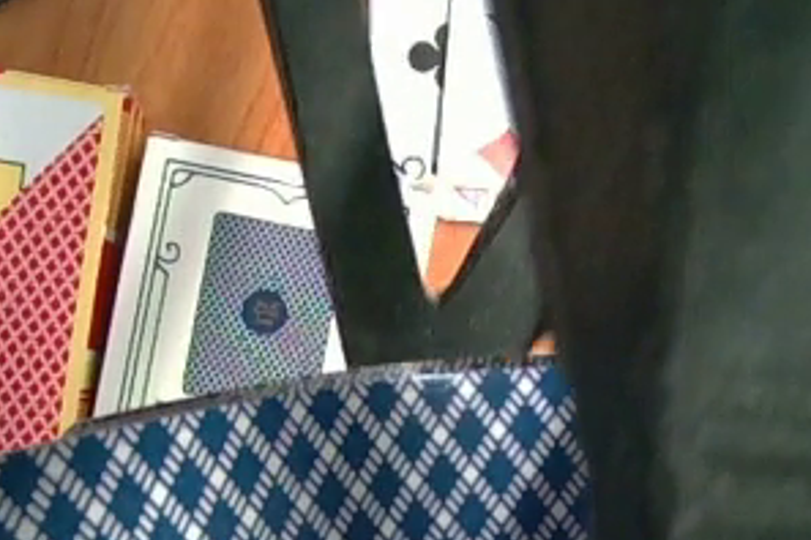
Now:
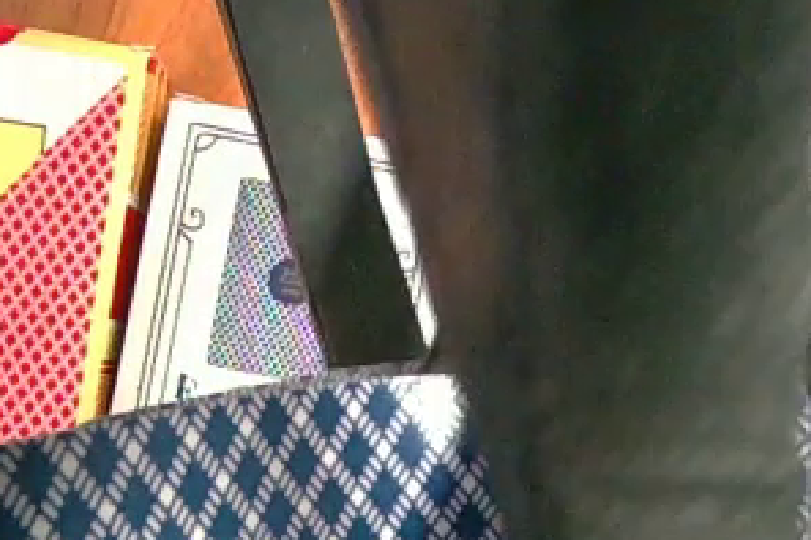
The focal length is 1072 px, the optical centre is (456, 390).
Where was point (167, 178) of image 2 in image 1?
[144, 213]
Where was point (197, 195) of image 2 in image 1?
[173, 229]
